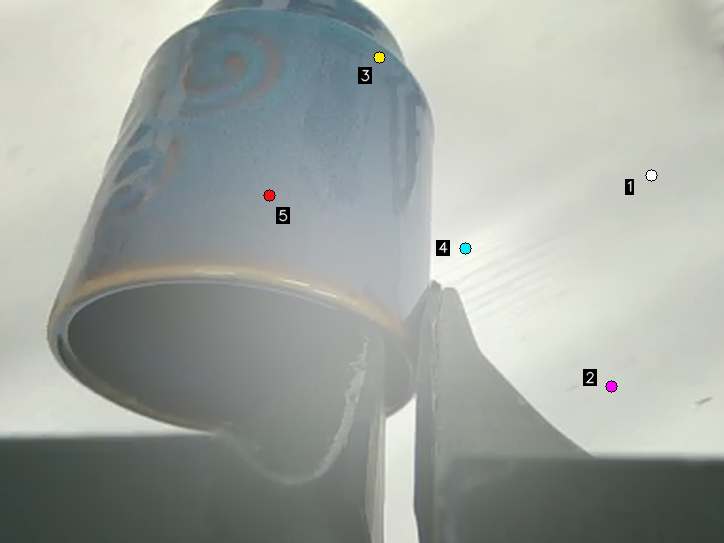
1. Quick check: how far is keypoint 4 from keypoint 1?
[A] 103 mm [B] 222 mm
[A] 103 mm
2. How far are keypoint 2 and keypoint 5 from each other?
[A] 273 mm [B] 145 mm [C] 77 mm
[A] 273 mm
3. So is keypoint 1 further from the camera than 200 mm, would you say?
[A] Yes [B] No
[A] Yes
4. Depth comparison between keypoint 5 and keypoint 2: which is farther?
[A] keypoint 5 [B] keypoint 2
[B] keypoint 2
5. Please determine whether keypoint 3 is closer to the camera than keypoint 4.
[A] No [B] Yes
[B] Yes
